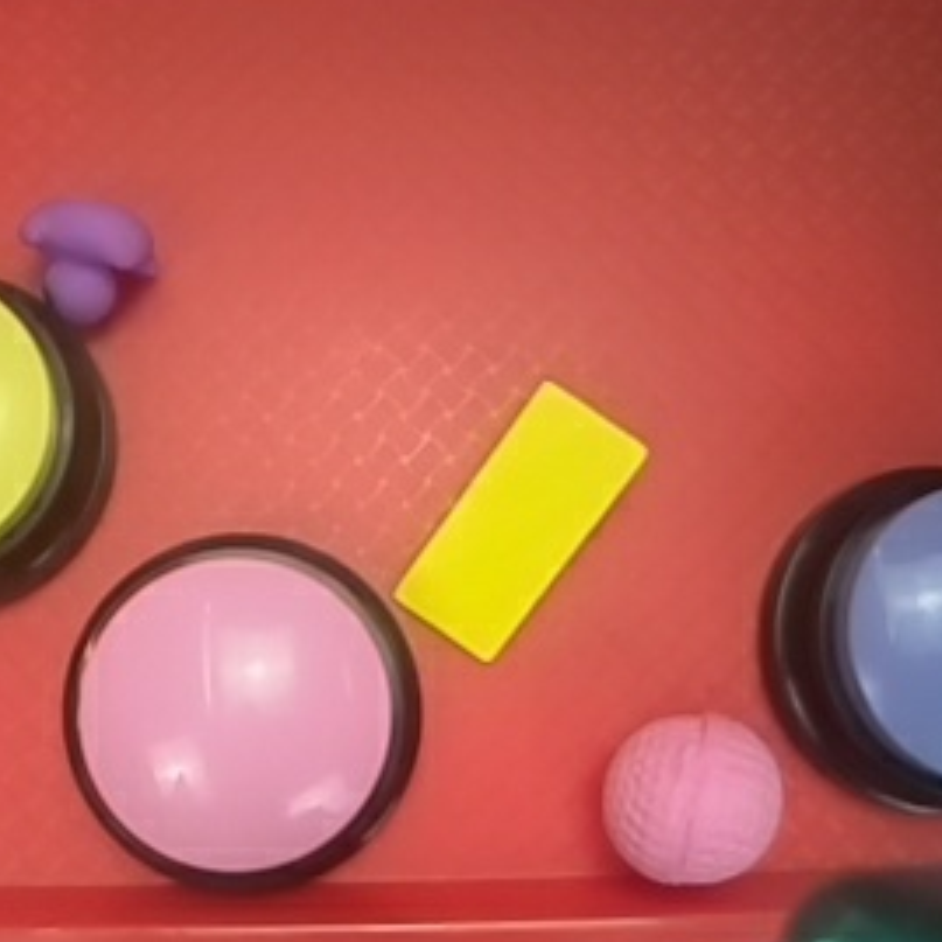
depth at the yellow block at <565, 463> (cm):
28.2
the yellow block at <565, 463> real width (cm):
3.0
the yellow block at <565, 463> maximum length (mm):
65
